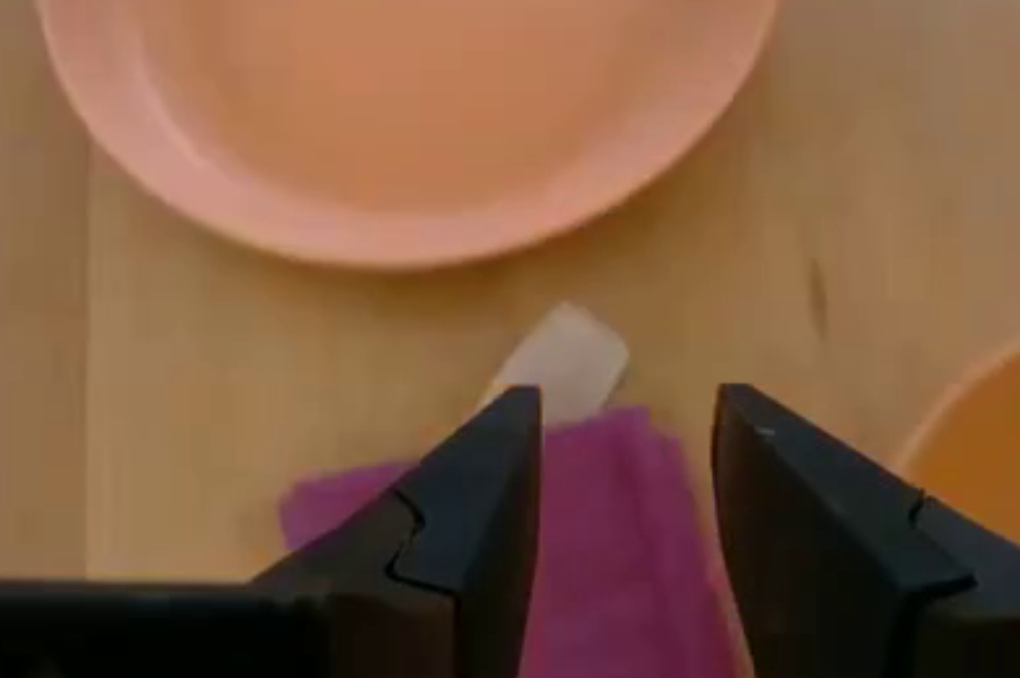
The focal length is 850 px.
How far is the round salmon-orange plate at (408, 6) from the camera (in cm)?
26.9
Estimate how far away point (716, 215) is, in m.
0.28
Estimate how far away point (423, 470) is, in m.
0.08
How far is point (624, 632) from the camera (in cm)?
22.5
